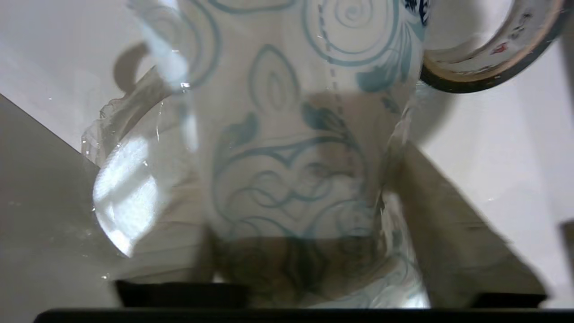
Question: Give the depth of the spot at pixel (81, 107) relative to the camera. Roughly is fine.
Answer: 28 centimetres.

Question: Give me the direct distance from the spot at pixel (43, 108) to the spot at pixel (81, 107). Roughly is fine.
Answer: It comes to 4 centimetres.

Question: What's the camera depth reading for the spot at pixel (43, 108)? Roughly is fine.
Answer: Estimated at 28 centimetres.

